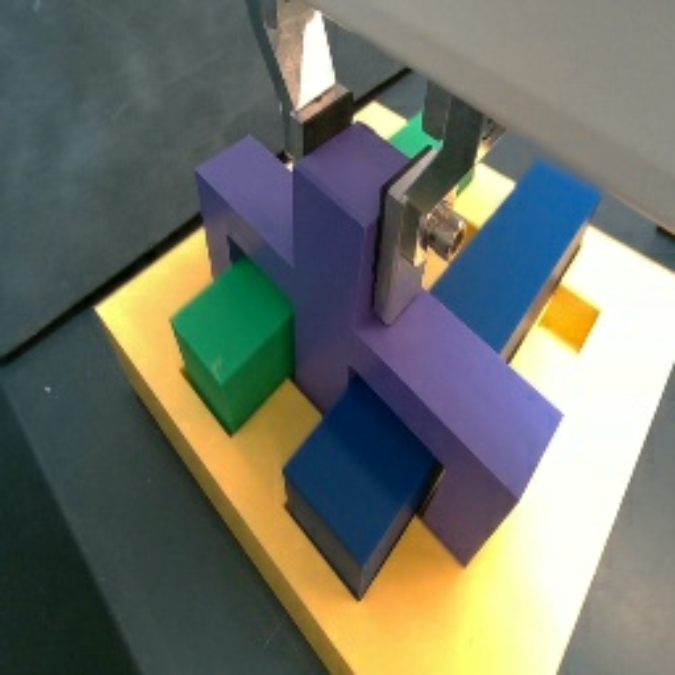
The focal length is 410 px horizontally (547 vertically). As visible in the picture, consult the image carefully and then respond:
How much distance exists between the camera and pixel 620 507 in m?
0.22

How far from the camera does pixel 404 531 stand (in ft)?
0.53

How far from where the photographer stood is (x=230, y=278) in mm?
187

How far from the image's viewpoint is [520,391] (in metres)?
0.13

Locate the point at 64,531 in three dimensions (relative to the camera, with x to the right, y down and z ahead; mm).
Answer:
(-134, 72, 207)

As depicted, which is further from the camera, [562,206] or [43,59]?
[43,59]

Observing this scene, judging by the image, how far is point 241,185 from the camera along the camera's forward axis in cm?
17.4

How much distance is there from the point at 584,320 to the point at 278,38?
19.5cm

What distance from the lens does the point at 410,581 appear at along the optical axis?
0.15 meters

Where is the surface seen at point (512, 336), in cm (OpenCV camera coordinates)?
(7.8, -0.1, 17.5)

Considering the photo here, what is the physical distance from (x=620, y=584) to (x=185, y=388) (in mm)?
220

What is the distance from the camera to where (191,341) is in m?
0.17

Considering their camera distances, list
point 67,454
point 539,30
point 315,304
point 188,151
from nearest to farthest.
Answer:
point 539,30 → point 315,304 → point 67,454 → point 188,151

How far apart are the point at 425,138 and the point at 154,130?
0.20m

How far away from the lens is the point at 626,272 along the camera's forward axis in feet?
0.75

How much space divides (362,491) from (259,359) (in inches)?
2.47

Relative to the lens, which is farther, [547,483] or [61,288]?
[61,288]

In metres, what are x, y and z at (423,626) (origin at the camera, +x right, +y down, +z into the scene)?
(0.032, 0.074, 0.141)

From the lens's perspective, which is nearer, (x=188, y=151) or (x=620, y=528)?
(x=620, y=528)

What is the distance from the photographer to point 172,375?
0.20 m

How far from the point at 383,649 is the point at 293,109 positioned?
13.6 centimetres

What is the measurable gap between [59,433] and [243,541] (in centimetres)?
13.1

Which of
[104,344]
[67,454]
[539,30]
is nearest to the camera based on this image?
[539,30]
